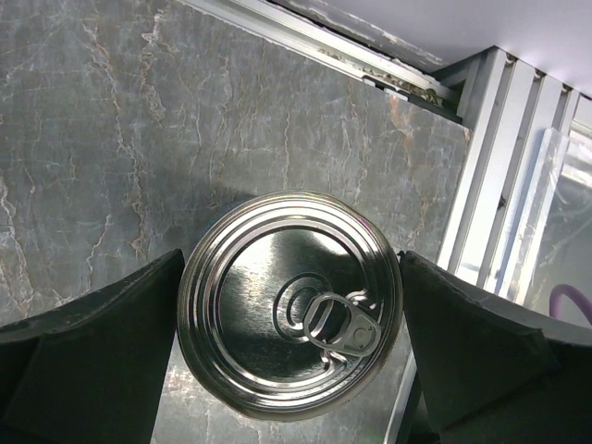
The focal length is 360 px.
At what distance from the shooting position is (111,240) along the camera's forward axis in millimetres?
216

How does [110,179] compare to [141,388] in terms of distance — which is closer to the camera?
[141,388]

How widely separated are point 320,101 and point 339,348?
17.4cm

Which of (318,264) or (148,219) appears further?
(148,219)

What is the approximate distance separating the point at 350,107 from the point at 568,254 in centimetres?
22.9

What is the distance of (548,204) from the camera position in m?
0.29

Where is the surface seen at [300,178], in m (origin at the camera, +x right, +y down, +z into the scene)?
(0.003, -0.030, 0.244)

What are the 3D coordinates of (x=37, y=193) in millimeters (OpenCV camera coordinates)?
(-148, -17, 205)

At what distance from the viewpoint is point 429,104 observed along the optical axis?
28.5 cm

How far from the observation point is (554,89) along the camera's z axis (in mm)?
292

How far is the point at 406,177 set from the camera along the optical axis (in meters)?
0.26

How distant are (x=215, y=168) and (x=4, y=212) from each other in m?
0.12

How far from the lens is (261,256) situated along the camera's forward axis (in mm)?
125

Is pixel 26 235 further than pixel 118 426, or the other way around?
pixel 26 235

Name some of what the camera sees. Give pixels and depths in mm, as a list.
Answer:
- rail (490, 166): 282 mm
- can (287, 305): 128 mm

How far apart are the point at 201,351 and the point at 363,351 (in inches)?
2.22

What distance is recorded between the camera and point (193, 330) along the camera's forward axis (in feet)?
0.40

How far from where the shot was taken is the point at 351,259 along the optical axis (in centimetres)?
13.1
